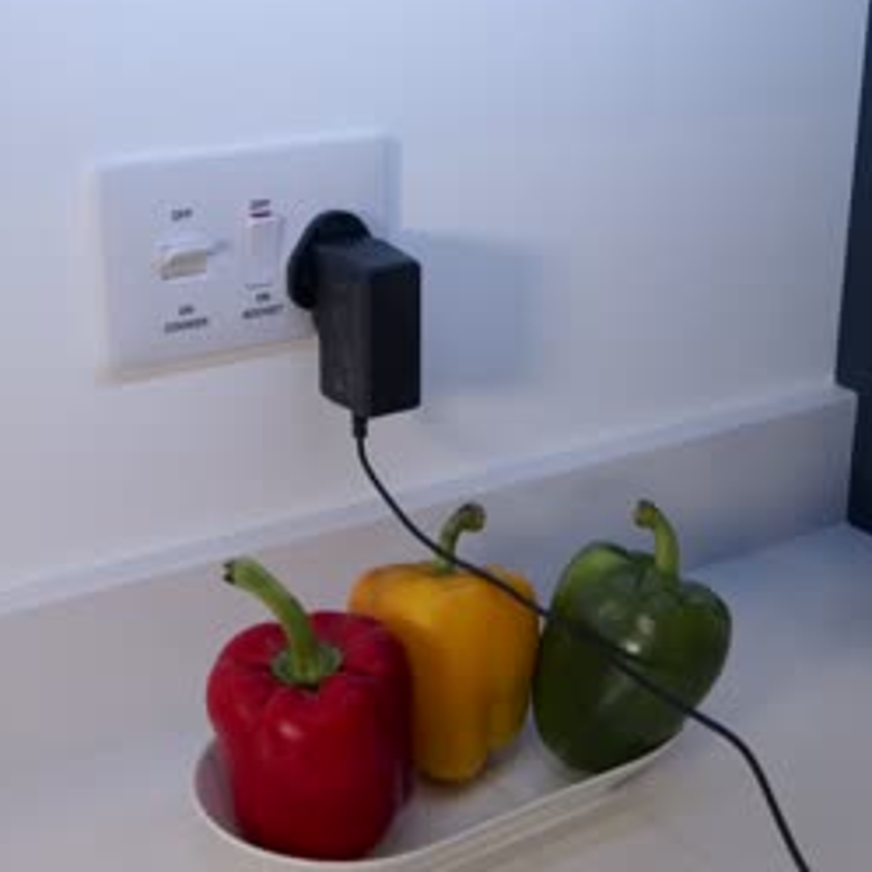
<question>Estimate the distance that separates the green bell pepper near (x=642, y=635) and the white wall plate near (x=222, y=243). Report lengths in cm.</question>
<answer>22.7</answer>
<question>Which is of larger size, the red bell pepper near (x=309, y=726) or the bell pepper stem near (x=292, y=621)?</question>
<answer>red bell pepper</answer>
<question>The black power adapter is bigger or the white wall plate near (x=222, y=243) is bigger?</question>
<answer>white wall plate</answer>
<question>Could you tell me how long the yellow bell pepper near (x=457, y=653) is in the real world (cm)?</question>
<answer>9.8</answer>
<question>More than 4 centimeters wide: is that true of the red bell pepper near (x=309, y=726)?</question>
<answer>yes</answer>
